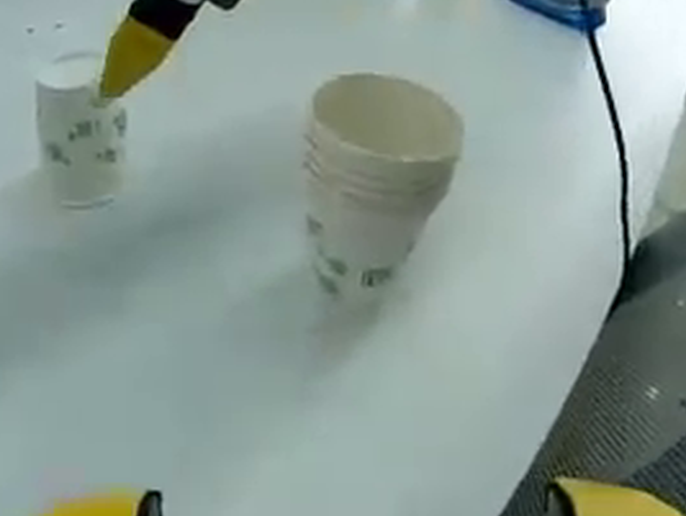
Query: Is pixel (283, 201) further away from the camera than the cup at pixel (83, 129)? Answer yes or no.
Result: yes
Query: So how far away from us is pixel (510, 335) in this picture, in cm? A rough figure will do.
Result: 31 centimeters
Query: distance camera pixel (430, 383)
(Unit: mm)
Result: 278 millimeters
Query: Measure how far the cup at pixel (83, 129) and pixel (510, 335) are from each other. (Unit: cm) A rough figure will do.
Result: 28 centimeters
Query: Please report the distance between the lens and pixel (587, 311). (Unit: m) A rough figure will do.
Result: 0.33 meters
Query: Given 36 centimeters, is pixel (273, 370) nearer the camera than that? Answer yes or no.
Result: yes
